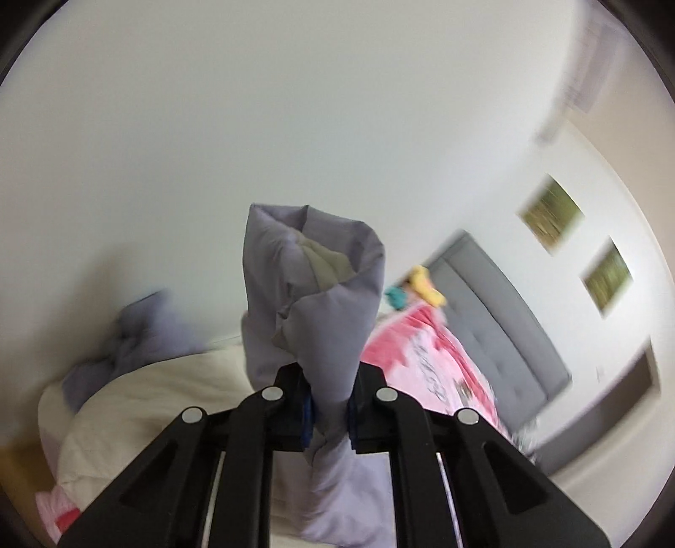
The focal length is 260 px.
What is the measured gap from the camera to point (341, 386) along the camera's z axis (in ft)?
0.277

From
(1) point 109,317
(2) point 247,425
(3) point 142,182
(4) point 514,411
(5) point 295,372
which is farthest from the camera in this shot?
(4) point 514,411

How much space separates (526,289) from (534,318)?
0.735 ft

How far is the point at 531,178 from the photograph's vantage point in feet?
4.700

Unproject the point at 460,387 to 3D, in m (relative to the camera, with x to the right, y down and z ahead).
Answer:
(0.706, 0.573, 1.260)

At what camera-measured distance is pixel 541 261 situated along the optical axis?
148.9 centimetres

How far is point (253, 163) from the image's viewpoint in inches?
9.90

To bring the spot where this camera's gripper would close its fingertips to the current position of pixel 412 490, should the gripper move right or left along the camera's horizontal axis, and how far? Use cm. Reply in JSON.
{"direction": "right", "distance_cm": 1.8}

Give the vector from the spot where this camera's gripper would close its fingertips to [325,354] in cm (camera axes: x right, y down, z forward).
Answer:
(-0.3, -1.2, -4.7)

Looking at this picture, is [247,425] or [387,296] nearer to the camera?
[247,425]

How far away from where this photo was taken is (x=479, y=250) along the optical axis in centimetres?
165.5

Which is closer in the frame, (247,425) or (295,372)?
(247,425)

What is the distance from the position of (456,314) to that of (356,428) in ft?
5.913

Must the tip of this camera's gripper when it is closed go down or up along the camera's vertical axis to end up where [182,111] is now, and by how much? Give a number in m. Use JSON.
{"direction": "up", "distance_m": 0.172}

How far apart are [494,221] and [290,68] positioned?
1932 mm

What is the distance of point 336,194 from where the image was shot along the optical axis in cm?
41.3

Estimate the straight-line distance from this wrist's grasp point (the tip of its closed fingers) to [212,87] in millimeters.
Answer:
215

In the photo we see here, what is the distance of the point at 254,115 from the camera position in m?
0.199

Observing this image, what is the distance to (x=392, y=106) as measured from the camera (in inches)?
11.60

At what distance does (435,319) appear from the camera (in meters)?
1.481

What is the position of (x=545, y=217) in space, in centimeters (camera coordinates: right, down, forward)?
(157.8, -50.0, 142.8)

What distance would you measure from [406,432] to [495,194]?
2.065 m

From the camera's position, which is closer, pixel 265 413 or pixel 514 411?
pixel 265 413

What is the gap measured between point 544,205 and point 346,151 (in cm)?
194.7

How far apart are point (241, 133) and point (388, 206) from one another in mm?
435

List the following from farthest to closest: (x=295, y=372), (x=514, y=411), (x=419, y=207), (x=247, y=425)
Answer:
(x=514, y=411) → (x=419, y=207) → (x=295, y=372) → (x=247, y=425)

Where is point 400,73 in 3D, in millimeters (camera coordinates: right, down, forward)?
(85, -269, 244)
